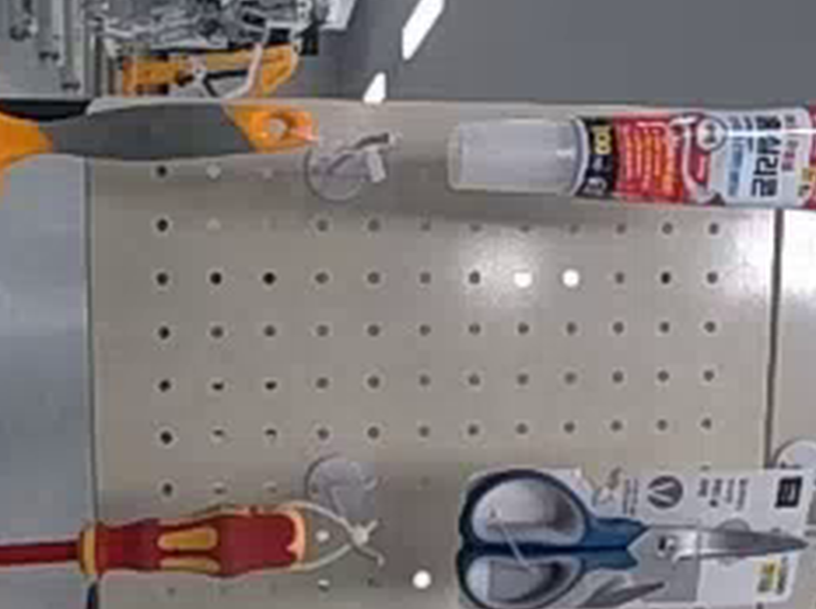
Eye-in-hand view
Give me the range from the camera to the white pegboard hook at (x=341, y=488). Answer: 42.9 cm
